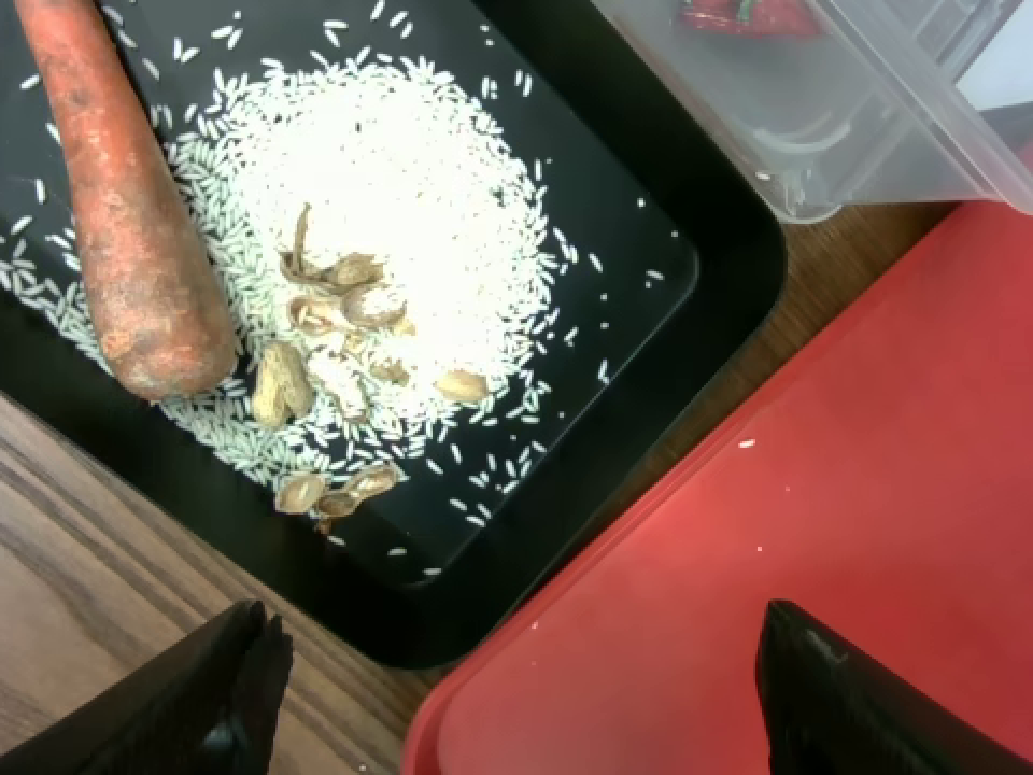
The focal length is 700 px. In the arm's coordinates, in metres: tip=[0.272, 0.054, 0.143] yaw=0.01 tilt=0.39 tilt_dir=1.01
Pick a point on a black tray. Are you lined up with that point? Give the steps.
Black tray: at (407, 621)
Where the gripper would land: (421, 430)
Offset right in the image ≈ -0.007 m
Offset up in the image ≈ -0.063 m
Image right, in the arm's axes = (cos(yaw), sin(yaw)) = (cos(0.01), sin(0.01)) = (1.000, 0.010)
Image up, in the arm's axes = (-sin(yaw), cos(yaw)) = (-0.010, 1.000)
Move = offset right * image right + offset up * image up = -0.007 * (1.000, 0.010) + (-0.063) * (-0.010, 1.000) = (-0.006, -0.063) m
New position = tip + move = (0.272, 0.054) + (-0.006, -0.063) = (0.266, -0.009) m
Length of the move = sqrt((-0.006)^2 + (-0.063)^2) = 0.063 m
Lined up (within 0.02 m)? 0.063 >= 0.02, so no
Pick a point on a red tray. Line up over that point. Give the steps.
Red tray: at (963, 496)
Where the gripper would land: (421, 430)
Offset right in the image ≈ 0.231 m
Offset up in the image ≈ -0.036 m
Image right, in the arm's axes = (cos(yaw), sin(yaw)) = (cos(0.01), sin(0.01)) = (1.000, 0.010)
Image up, in the arm's axes = (-sin(yaw), cos(yaw)) = (-0.010, 1.000)
Move = offset right * image right + offset up * image up = 0.231 * (1.000, 0.010) + (-0.036) * (-0.010, 1.000) = (0.231, -0.034) m
New position = tip + move = (0.272, 0.054) + (0.231, -0.034) = (0.503, 0.020) m
Length of the move = sqrt(0.231^2 + (-0.034)^2) = 0.233 m
Lined up before moving (within 0.02 m)? 0.233 >= 0.02, so no
